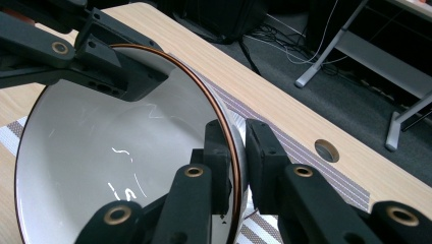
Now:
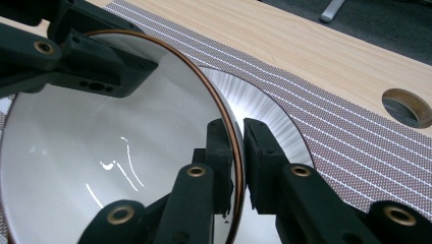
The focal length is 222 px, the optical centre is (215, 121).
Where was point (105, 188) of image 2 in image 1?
[170, 156]
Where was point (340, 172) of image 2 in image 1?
hidden
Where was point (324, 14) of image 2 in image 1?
[298, 81]
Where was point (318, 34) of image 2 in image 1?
[286, 100]
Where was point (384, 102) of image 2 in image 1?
[316, 146]
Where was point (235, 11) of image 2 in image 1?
[239, 76]
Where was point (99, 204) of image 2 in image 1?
[167, 163]
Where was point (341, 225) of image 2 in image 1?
on the gripper
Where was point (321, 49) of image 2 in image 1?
[286, 109]
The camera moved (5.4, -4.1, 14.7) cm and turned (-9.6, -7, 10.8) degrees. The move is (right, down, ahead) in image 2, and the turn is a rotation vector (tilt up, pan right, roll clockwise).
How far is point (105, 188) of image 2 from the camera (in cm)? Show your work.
In image 1: (170, 156)
Lens distortion: small
Corrected for the turn = (170, 156) rotated by (9.6, 7, -10.8) degrees = (202, 123)
Shift in x = 202 − 105 = 97 px
Pixels from centre = 202 − 215 = -13 px
Depth = (focal length × move right − pixels from centre × move ahead) / shift = (222 × 5.4 − (-13) × 14.7) / 97 = (1198.8 − (-191.1)) / 97 = 1389.9 / 97 = 14.3 cm
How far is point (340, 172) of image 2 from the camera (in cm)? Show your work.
In image 1: hidden, so can't triangulate
Estimated depth ≈ 18.1 cm
